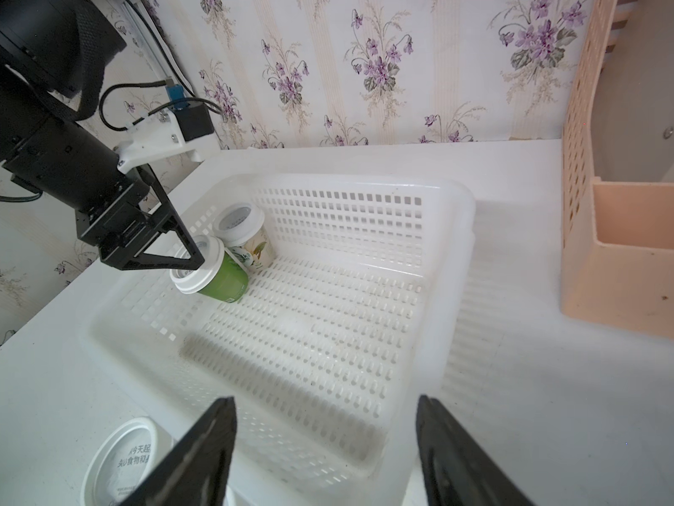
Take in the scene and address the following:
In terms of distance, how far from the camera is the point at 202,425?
77 millimetres

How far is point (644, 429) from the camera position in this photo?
0.211m

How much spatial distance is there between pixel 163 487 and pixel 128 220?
242 mm

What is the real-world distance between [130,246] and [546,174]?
0.498 meters

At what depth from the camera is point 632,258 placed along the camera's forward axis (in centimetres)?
20.1

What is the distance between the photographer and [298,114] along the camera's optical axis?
2.116 ft

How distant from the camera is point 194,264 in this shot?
11.49 inches

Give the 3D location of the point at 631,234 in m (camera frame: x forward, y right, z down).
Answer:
(0.249, 0.242, -0.014)

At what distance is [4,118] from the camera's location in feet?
0.581

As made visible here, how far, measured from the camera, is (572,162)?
33.7 cm

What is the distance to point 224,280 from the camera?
34.8 cm

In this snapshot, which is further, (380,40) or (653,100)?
(380,40)

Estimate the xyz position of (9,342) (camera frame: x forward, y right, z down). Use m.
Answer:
(0.485, -0.605, 0.154)

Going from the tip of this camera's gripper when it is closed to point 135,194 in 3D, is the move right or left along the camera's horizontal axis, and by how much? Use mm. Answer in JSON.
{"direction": "left", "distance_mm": 169}

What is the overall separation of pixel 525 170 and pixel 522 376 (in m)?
0.284

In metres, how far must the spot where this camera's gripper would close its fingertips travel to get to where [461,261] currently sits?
0.158

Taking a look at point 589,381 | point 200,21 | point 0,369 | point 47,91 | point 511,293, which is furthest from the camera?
point 200,21

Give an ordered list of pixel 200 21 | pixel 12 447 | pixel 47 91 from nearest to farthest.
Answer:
1. pixel 47 91
2. pixel 12 447
3. pixel 200 21

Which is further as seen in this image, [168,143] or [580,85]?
[580,85]

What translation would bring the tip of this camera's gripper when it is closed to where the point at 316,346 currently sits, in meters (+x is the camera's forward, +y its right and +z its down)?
(0.219, -0.018, 0.047)

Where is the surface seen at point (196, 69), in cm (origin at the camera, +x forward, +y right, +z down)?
(68.9, -35.5, -43.2)

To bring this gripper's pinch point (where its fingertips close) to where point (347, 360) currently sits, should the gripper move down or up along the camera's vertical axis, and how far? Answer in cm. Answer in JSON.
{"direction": "down", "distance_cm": 5.4}

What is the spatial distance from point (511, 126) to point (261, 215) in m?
0.427

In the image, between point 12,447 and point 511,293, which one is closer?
point 511,293

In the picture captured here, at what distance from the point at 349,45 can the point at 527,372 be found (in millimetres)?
532

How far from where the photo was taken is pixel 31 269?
538mm

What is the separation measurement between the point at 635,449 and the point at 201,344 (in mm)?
407
